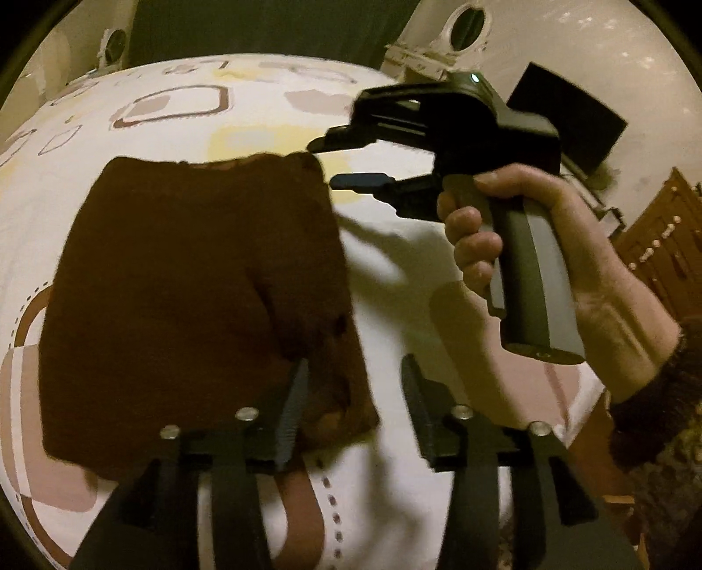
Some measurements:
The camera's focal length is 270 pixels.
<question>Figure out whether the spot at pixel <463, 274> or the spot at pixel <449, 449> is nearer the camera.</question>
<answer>spot at pixel <449, 449></answer>
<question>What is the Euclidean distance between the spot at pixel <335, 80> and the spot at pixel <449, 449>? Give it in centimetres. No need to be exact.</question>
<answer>96</answer>
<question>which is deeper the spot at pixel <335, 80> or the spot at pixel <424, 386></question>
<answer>spot at pixel <335, 80></answer>
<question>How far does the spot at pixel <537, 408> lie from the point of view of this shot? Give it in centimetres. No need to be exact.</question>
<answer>19</answer>
